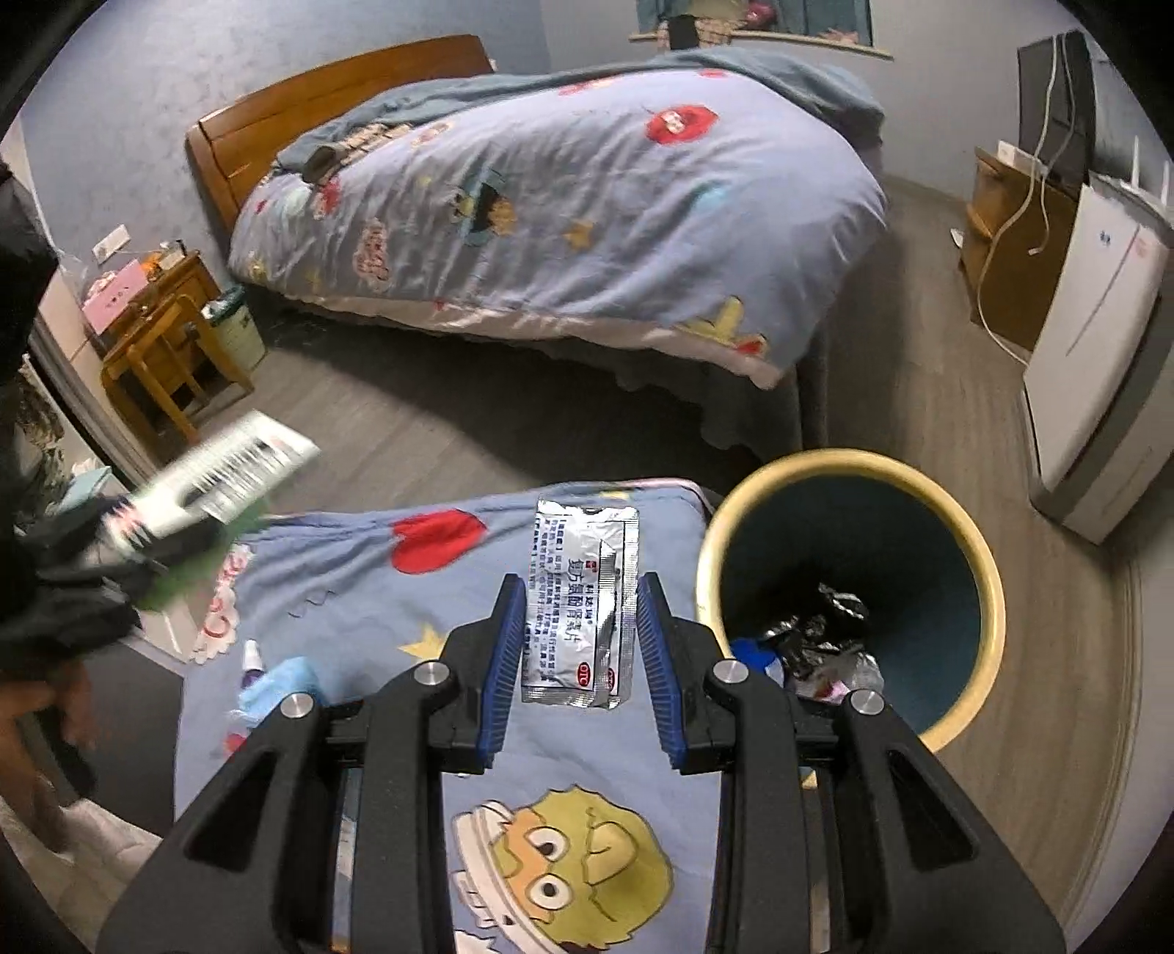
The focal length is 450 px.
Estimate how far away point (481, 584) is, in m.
0.355
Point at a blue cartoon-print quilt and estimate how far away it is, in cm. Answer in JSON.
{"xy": [572, 204], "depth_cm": 45.1}
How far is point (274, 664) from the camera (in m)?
0.326
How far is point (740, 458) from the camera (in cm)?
68.5
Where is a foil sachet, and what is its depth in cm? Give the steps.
Pixel: (580, 603)
Edges: (573, 706), (590, 502)
Apparent size = √((590 - 573)² + (706 - 502)²) = 205 px
Real size ≈ 5.8 cm
Distance from the camera = focal length · real size / apparent size = 450 · 5.8 / 205 = 12.7 cm
